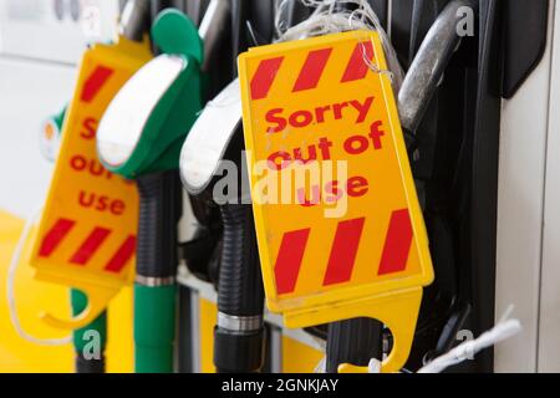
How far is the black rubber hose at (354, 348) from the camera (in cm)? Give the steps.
Endpoints: (325, 344), (383, 344)
Actual span ≈ 4.2 cm
Span in pixels = 383 − 325 = 58 px
Focal length ≈ 850 px
Depth = focal length × actual span / span in pixels = 850 × 4.2 / 58 = 61.6 cm
